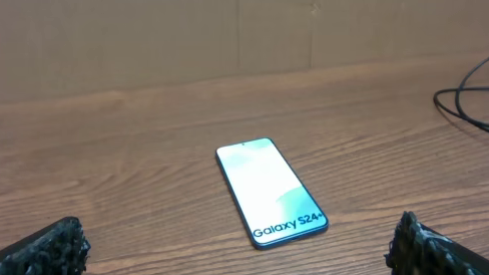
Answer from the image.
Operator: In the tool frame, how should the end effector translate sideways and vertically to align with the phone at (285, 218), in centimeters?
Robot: Right by 3.9 centimeters, down by 14.8 centimeters.
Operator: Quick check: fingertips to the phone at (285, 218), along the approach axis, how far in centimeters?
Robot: 16.7 centimeters.
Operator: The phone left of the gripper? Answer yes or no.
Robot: No.
